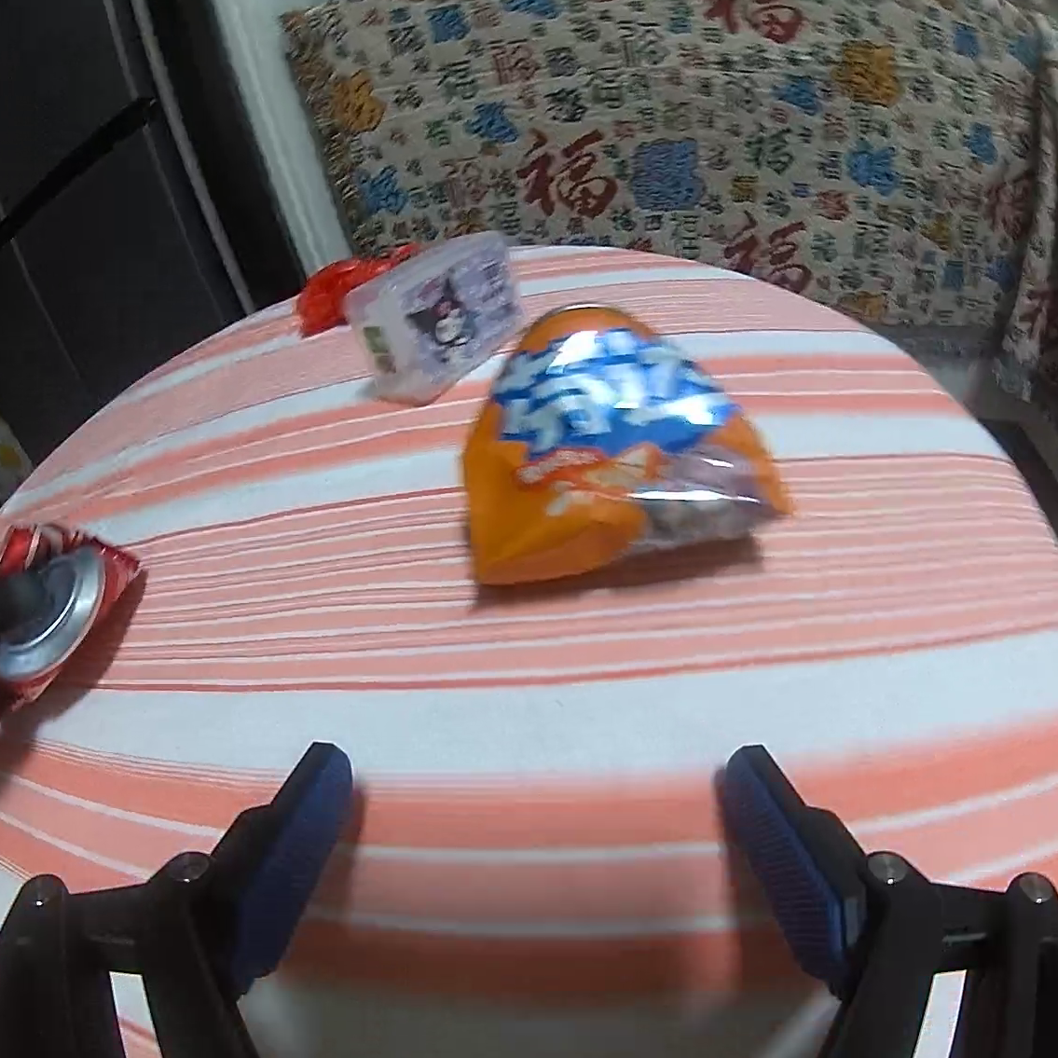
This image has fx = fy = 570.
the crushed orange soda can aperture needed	3.0 in
